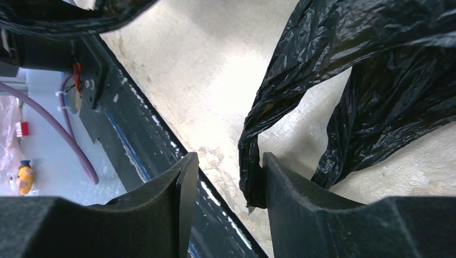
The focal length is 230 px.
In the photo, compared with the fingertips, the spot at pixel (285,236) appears lower.
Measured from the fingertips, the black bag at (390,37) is 10.3 cm away.
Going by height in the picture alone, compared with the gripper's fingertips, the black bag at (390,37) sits higher.
